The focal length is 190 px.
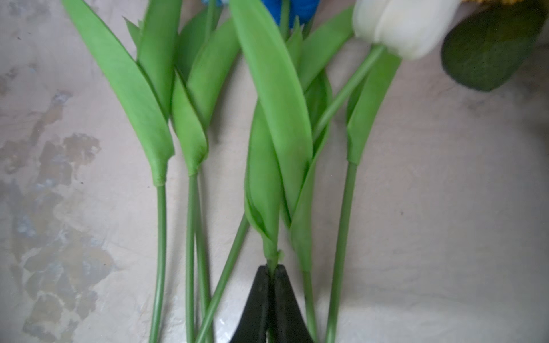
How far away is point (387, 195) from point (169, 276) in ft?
0.48

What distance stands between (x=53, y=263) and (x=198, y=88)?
0.17 m

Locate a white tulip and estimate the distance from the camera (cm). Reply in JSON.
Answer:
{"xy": [401, 23], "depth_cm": 6.7}

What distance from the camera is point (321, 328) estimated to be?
0.355ft

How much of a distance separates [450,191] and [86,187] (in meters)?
0.24

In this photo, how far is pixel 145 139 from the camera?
109 millimetres

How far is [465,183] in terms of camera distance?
104mm

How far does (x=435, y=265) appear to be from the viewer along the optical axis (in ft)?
0.34

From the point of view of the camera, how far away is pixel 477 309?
97 millimetres

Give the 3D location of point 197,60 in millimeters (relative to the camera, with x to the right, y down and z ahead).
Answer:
(-44, -61, 116)

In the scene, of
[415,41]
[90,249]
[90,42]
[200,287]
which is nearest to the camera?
[415,41]

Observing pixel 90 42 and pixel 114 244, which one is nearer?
pixel 90 42

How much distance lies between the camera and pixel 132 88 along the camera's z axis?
10.3 centimetres

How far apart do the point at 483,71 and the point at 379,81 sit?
51 mm

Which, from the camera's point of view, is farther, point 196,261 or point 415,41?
point 196,261

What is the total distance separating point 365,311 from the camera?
0.10 m

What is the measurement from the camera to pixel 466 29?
10.4 centimetres

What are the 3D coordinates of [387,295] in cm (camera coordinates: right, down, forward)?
(6.3, 6.4, 10.4)
